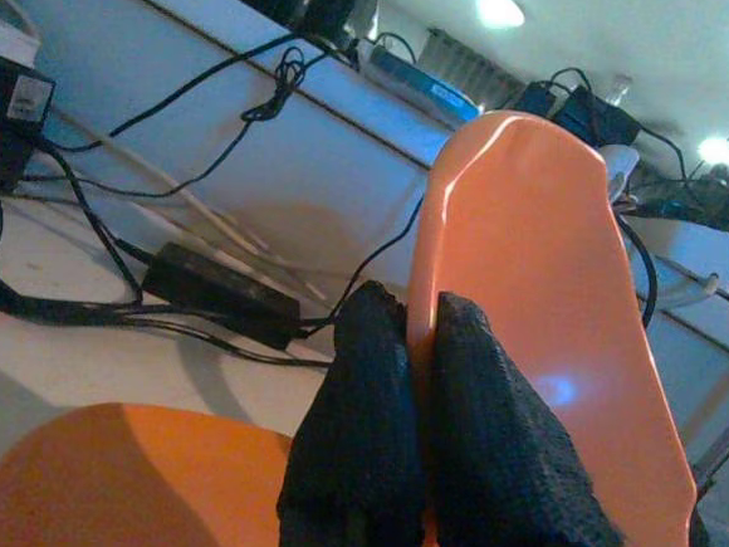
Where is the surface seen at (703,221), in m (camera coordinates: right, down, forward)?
(0.296, -0.045, 0.440)

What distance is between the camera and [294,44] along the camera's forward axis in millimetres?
409

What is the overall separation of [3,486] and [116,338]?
0.505 ft

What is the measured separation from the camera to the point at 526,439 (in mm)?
61

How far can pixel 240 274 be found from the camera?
0.452m

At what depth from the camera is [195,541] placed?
0.218m

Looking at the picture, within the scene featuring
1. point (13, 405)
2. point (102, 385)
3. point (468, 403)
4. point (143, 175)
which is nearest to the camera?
point (468, 403)

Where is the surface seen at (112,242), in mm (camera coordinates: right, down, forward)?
(-206, -25, 417)

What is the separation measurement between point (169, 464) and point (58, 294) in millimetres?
163

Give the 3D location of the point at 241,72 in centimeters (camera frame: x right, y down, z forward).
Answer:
(-10.3, -16.9, 43.3)

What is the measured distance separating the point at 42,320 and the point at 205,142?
205 millimetres

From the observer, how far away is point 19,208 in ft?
1.333

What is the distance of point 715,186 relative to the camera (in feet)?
1.534

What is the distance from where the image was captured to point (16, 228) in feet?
1.248

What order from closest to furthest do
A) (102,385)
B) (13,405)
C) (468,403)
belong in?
1. (468,403)
2. (13,405)
3. (102,385)

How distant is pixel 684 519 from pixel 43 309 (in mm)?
342

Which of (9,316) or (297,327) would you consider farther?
(297,327)

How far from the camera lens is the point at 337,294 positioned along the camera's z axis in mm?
472

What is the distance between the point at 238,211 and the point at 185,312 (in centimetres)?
11.0

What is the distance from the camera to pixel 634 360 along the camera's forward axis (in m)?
0.209

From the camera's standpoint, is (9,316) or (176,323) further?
(176,323)

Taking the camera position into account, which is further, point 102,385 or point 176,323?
point 176,323

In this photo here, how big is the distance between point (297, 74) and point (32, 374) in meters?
0.271
